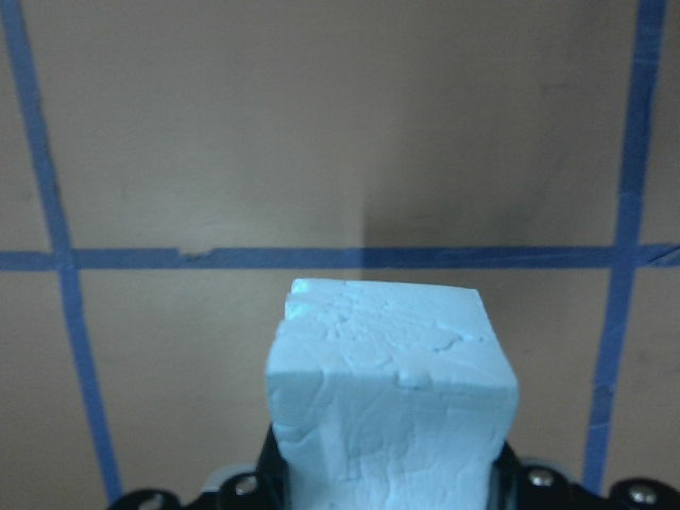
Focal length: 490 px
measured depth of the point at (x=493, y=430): 116 millimetres
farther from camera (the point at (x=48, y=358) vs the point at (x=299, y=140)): the point at (x=48, y=358)
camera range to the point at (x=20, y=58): 200 millimetres
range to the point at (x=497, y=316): 219 millimetres
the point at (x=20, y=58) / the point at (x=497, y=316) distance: 227 millimetres
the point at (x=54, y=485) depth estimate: 269 millimetres
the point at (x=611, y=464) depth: 238 millimetres
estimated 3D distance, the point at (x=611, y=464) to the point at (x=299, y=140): 213 millimetres
